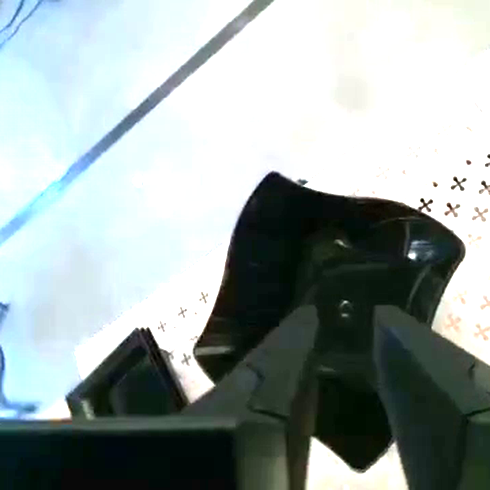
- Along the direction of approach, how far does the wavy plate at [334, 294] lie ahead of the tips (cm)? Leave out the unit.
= 5.4
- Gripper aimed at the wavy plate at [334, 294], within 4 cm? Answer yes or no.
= yes
